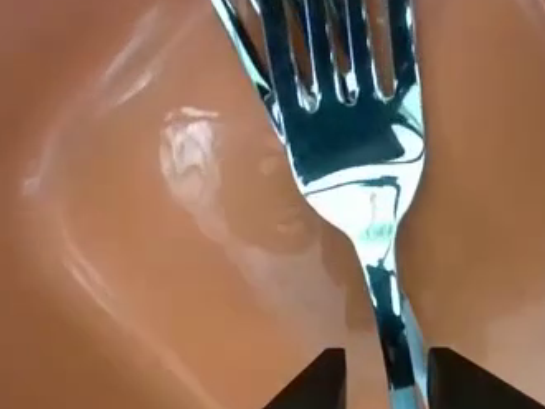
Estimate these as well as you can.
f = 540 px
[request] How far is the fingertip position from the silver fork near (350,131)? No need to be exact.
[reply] 5 centimeters
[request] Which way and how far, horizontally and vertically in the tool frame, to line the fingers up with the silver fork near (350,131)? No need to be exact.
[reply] left: 1 centimeter; up: 5 centimeters
